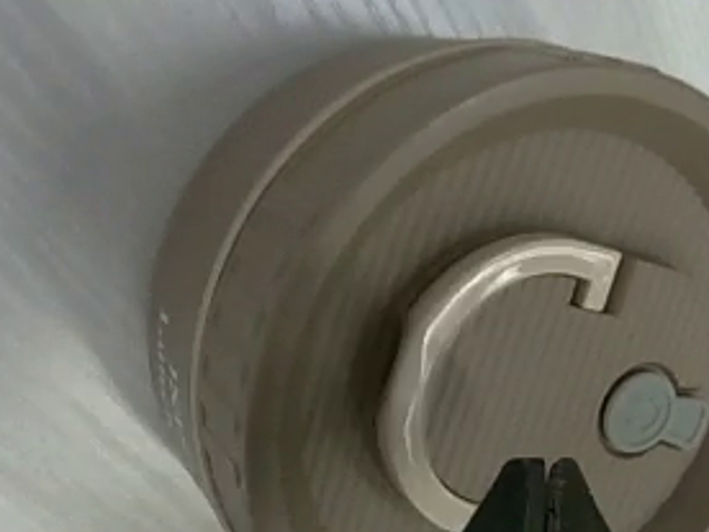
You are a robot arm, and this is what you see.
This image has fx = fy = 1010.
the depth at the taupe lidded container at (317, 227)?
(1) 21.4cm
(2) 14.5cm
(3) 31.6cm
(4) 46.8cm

(2)

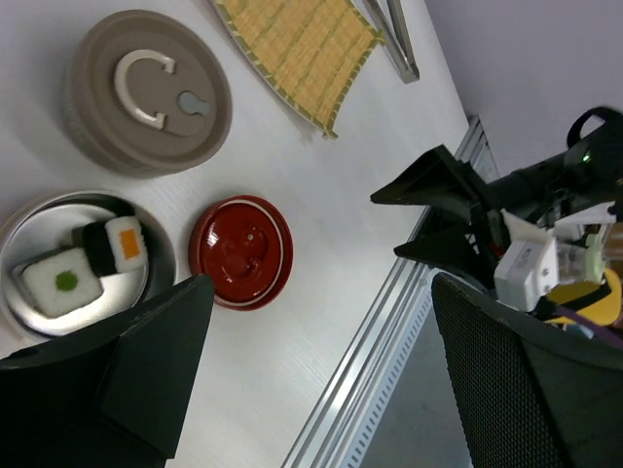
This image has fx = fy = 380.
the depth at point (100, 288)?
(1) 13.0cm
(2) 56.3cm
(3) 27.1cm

(3)

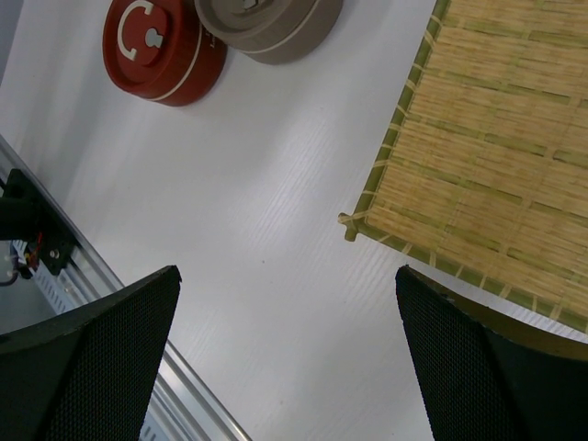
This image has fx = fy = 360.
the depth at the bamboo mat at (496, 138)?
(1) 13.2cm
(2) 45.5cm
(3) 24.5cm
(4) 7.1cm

(3)

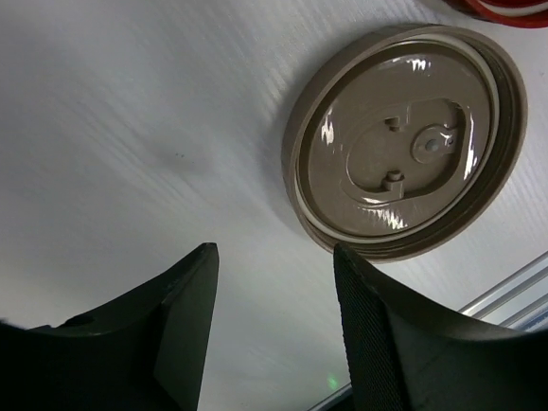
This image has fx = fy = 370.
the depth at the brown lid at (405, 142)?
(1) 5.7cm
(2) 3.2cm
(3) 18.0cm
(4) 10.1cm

(3)

